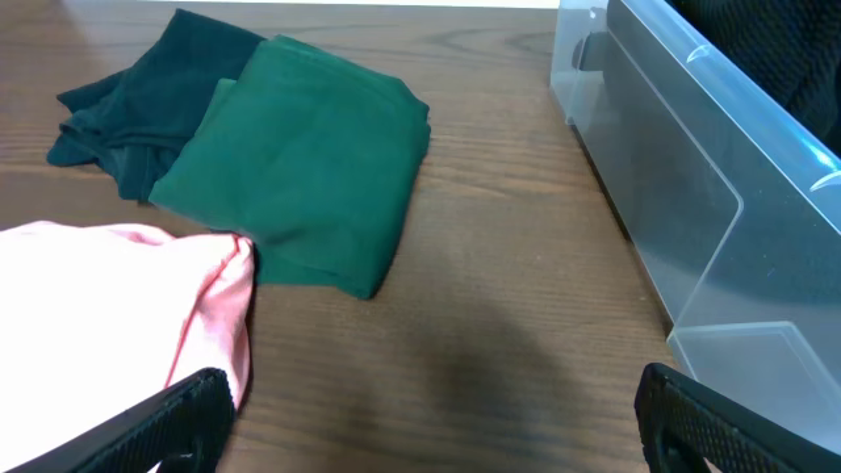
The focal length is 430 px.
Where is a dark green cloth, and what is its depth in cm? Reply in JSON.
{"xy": [293, 172], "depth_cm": 23.8}
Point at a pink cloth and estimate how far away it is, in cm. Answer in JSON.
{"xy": [124, 296], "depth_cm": 20.1}
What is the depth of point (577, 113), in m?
0.342
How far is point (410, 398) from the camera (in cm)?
21.7
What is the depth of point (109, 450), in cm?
6.1
